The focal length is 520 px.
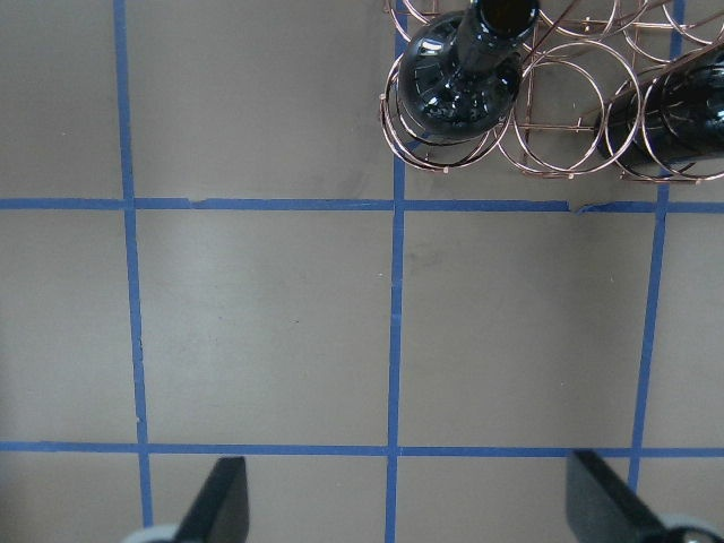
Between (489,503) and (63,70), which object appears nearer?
(63,70)

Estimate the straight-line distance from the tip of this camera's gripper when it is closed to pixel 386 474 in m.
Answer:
0.38

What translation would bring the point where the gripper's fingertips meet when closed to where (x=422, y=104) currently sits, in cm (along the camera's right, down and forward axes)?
(2.0, -15.4, 14.1)

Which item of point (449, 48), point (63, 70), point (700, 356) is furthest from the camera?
point (700, 356)

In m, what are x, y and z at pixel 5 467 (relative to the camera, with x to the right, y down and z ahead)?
(-0.363, 0.200, 0.518)

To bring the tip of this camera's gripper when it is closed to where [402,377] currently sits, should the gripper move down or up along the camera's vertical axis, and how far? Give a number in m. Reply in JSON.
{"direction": "down", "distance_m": 0.044}

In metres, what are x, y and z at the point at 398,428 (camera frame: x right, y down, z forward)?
(0.029, 0.155, 0.507)

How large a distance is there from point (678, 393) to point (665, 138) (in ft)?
0.90

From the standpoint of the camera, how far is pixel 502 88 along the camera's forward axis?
0.943 feet

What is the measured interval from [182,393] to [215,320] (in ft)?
0.26

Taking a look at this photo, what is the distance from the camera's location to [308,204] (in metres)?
0.47

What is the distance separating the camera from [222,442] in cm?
51.1

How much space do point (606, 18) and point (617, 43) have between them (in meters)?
0.02

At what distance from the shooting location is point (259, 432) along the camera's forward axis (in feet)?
1.67

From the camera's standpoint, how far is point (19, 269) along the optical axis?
0.48m

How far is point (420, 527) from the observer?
0.52 meters

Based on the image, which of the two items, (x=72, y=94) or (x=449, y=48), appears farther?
(x=72, y=94)

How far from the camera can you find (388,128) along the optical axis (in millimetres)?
444

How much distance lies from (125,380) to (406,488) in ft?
0.96

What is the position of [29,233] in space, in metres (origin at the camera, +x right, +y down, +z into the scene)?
(-0.311, -0.032, 0.478)

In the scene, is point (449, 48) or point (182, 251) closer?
point (449, 48)

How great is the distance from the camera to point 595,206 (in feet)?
1.54

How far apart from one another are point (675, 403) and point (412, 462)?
26.0 centimetres

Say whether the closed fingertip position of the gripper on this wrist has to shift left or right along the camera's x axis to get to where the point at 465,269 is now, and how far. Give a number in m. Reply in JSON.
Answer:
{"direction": "right", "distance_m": 0.078}

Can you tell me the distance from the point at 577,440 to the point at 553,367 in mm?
80

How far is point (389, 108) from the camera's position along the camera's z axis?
45.1 cm

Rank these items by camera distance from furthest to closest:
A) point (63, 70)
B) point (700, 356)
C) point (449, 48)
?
point (700, 356) > point (63, 70) > point (449, 48)
